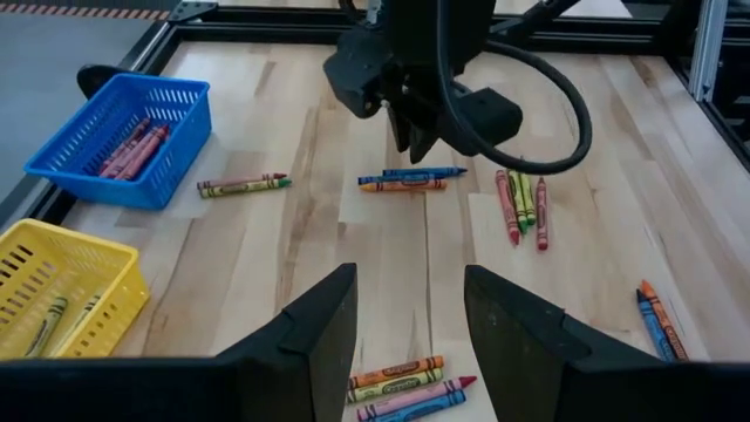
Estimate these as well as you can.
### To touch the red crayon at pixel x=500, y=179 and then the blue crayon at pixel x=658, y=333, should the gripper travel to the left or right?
Right

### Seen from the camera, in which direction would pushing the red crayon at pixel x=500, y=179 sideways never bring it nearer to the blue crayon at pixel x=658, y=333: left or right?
Left

